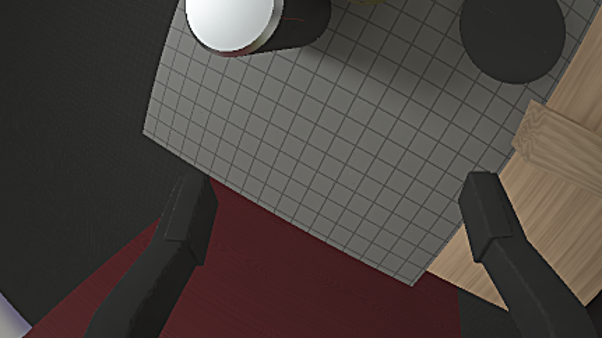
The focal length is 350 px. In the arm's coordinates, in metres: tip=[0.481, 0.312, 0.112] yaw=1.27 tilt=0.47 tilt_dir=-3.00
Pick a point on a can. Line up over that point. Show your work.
Can: at (253, 4)
Where the gripper would land: (385, 93)
Gap right in the image ~ -0.062 m
Gap up in the image ~ 0.070 m
Image right, in the arm's axes = (cos(yaw), sin(yaw)) = (cos(1.27), sin(1.27)) = (0.296, 0.955)
Image up, in the arm's axes = (-sin(yaw), cos(yaw)) = (-0.955, 0.296)
Move = gap right * image right + gap up * image up = -0.062 * (0.296, 0.955) + 0.070 * (-0.955, 0.296) = (-0.085, -0.038) m
Target = tip + move = (0.481, 0.312) + (-0.085, -0.038) = (0.396, 0.274) m
Distance to move = sqrt((-0.085)**2 + (-0.038)**2) = 0.093 m
Lined up before moving (within 0.02 m)? 0.093 >= 0.02, so no
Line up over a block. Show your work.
Block: at (569, 150)
Where the gripper would land: (385, 93)
Gap right in the image ~ 0.151 m
Gap up in the image ~ -0.023 m
Image right, in the arm's axes = (cos(yaw), sin(yaw)) = (cos(1.27), sin(1.27)) = (0.296, 0.955)
Image up, in the arm's axes = (-sin(yaw), cos(yaw)) = (-0.955, 0.296)
Move = gap right * image right + gap up * image up = 0.151 * (0.296, 0.955) + (-0.023) * (-0.955, 0.296) = (0.067, 0.137) m
Target = tip + move = (0.481, 0.312) + (0.067, 0.137) = (0.548, 0.449) m
Distance to move = sqrt(0.067**2 + 0.137**2) = 0.153 m
Lined up before moving (within 0.02 m)? 0.153 >= 0.02, so no
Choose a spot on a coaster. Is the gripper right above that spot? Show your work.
Coaster: at (513, 28)
Where the gripper would land: (385, 93)
Gap right in the image ~ 0.107 m
Gap up in the image ~ 0.065 m
Image right, in the arm's axes = (cos(yaw), sin(yaw)) = (cos(1.27), sin(1.27)) = (0.296, 0.955)
Image up, in the arm's axes = (-sin(yaw), cos(yaw)) = (-0.955, 0.296)
Move = gap right * image right + gap up * image up = 0.107 * (0.296, 0.955) + 0.065 * (-0.955, 0.296) = (-0.030, 0.121) m
Target = tip + move = (0.481, 0.312) + (-0.030, 0.121) = (0.451, 0.433) m
Distance to move = sqrt((-0.030)**2 + 0.121**2) = 0.125 m
Lined up (within 0.02 m)? 0.125 >= 0.02, so no
